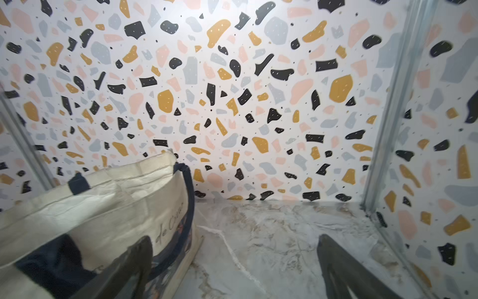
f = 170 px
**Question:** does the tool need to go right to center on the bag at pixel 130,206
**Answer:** no

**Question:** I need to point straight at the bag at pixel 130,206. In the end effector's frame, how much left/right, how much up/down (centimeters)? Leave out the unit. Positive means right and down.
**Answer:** [-13.5, 6.9]

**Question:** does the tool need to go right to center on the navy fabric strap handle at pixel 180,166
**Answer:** no

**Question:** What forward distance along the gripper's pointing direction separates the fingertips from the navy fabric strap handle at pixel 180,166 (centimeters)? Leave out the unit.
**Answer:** 17.7

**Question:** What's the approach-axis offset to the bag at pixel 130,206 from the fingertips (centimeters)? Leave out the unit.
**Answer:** 9.7

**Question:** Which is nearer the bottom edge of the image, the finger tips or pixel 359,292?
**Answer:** pixel 359,292

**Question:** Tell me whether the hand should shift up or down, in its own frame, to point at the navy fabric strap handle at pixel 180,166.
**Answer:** down

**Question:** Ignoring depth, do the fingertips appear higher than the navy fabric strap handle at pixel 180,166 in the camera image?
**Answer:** no

